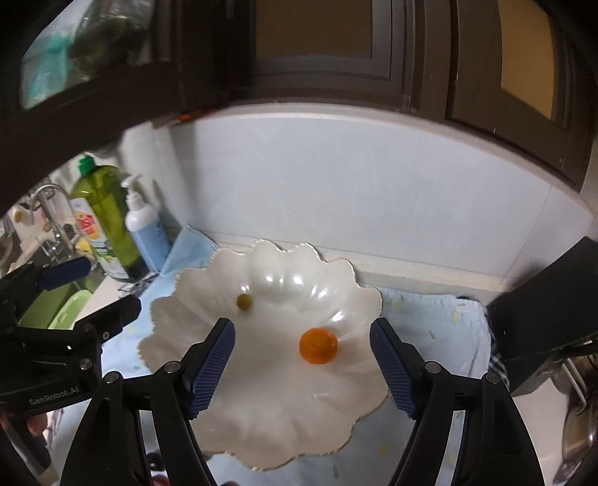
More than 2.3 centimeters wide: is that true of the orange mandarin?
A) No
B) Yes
B)
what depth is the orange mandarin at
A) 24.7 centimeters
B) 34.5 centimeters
A)
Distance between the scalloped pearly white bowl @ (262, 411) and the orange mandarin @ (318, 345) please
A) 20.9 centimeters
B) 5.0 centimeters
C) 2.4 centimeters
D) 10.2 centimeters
D)
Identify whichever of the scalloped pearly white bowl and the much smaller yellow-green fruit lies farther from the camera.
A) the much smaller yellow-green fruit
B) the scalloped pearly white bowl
A)
